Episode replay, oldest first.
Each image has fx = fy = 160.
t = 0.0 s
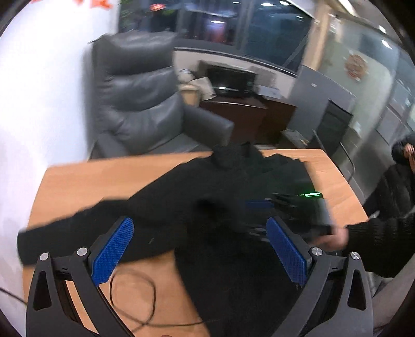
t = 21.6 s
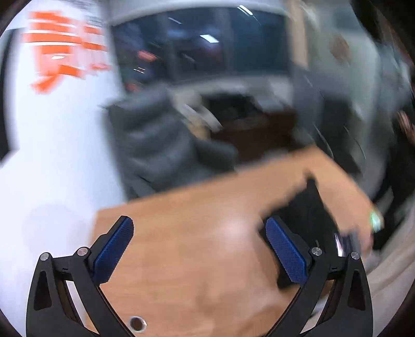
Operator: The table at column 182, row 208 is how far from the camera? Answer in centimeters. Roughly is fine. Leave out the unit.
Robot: 71
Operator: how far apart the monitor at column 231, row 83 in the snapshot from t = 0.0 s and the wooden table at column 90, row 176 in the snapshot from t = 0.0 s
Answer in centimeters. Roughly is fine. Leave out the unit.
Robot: 136
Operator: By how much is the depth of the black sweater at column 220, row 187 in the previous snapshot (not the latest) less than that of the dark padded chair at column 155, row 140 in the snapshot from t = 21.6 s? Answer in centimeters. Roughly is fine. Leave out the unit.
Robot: 63
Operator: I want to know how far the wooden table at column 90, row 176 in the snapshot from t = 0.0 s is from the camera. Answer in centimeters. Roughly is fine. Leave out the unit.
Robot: 39
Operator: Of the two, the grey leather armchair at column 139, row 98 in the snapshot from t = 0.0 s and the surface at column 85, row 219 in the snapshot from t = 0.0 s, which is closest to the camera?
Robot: surface at column 85, row 219 in the snapshot from t = 0.0 s
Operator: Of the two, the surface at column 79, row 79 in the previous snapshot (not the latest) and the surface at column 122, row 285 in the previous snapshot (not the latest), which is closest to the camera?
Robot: surface at column 122, row 285 in the previous snapshot (not the latest)
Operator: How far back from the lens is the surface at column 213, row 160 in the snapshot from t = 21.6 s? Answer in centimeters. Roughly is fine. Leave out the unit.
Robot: 112
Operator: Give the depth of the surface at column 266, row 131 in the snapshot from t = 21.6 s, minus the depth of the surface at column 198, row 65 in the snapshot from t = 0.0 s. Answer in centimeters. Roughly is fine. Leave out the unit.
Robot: 28
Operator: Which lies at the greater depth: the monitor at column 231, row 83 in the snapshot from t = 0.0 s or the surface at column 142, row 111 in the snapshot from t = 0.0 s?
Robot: monitor at column 231, row 83 in the snapshot from t = 0.0 s
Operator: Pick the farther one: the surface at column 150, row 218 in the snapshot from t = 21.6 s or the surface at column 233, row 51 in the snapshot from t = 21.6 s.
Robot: surface at column 233, row 51 in the snapshot from t = 21.6 s
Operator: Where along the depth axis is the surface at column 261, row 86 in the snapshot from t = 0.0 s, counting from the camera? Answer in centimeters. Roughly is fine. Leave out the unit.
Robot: 150
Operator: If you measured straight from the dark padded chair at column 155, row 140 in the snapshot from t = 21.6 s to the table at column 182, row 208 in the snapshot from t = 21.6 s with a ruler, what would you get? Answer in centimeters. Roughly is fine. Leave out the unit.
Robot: 57
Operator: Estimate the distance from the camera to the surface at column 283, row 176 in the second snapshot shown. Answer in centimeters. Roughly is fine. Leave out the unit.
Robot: 77
